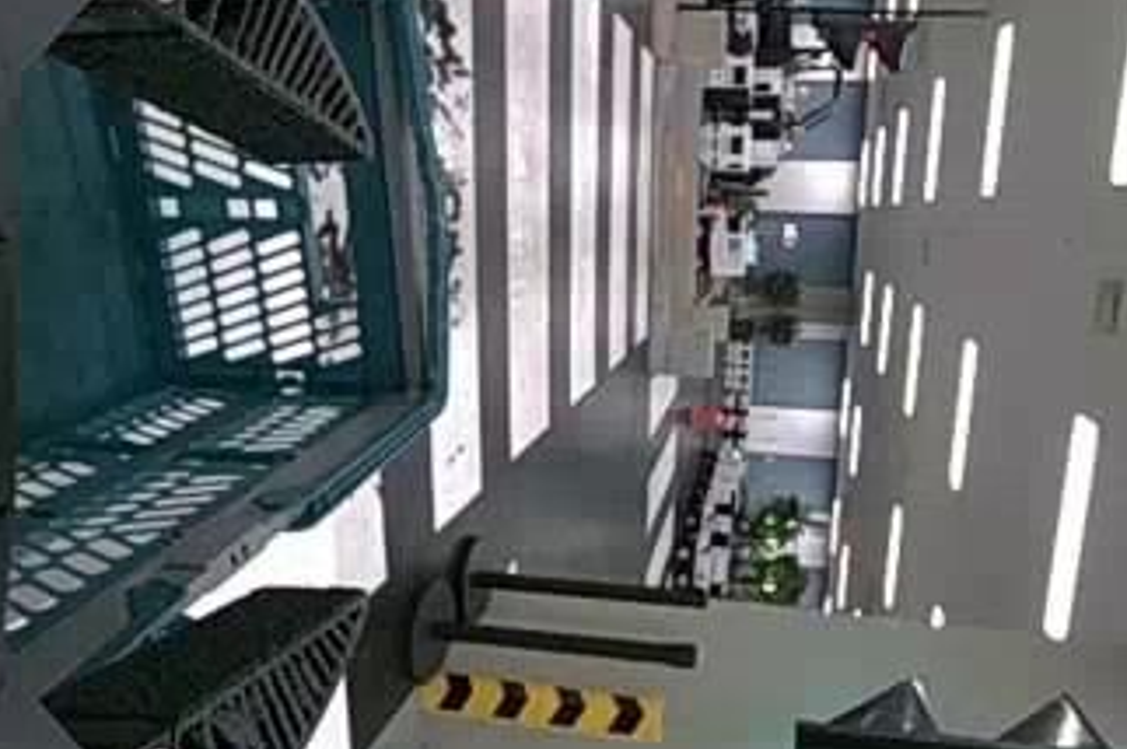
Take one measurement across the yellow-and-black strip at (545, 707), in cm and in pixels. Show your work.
Actual size ≈ 78.9 cm
Endpoints: (425, 692), (664, 722)
Apparent size = √((664 − 425)² + (722 − 692)²) = 241 px
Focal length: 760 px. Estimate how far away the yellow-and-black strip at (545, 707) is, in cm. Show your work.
Distance from the camera = focal length × actual size ÷ apparent size = 760 × 78.9 ÷ 241 = 248.8 cm
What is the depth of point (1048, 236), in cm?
458.4
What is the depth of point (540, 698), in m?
2.407
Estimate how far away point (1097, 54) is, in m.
4.040
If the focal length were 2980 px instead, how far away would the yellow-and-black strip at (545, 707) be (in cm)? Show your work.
Distance from the camera = focal length × actual size ÷ apparent size = 2980 × 78.9 ÷ 241 = 975.6 cm
